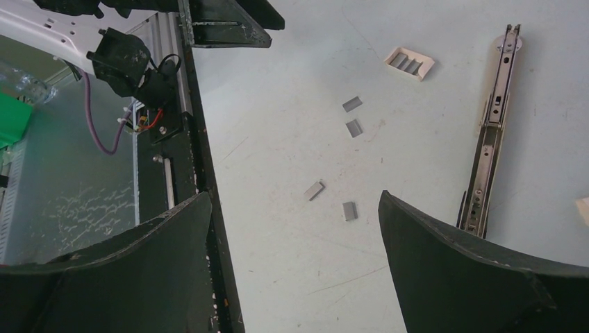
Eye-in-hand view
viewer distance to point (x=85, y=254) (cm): 8
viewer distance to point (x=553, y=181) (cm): 32
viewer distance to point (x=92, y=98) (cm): 71
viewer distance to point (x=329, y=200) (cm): 40
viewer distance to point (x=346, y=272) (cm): 36
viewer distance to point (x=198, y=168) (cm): 51
